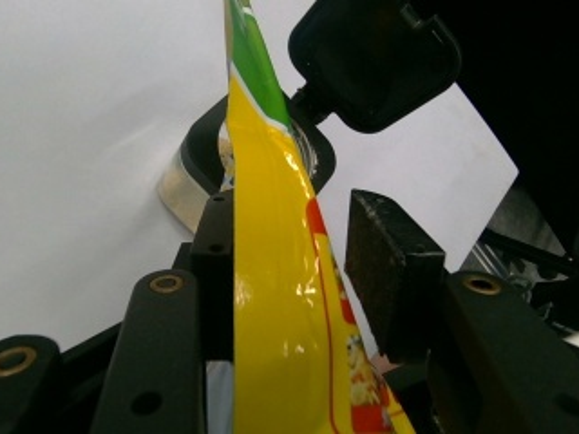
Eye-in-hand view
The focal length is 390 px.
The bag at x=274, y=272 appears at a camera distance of 77 millimetres.
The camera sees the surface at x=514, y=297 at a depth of 74 millimetres.
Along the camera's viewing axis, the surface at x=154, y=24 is 286 millimetres out.
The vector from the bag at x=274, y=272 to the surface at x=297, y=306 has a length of 8 millimetres.
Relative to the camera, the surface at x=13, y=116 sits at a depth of 225 millimetres.
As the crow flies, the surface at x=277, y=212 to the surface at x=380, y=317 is 33 millimetres.
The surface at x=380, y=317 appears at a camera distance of 89 millimetres.
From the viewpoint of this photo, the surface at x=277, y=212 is 84 millimetres away.
